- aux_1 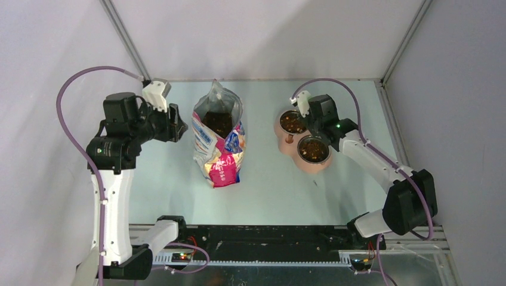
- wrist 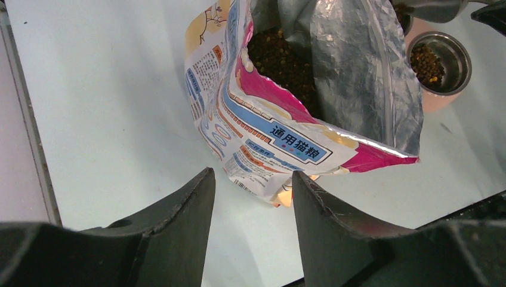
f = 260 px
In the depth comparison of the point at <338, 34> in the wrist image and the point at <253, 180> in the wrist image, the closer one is the point at <338, 34> in the wrist image.
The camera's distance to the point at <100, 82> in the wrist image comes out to 0.48 metres.
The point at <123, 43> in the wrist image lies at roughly 0.50 metres from the camera.
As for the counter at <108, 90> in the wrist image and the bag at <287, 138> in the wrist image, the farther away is the counter.
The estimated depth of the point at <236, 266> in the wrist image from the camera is 0.45 metres.
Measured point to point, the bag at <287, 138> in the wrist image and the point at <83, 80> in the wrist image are 0.45 metres apart.
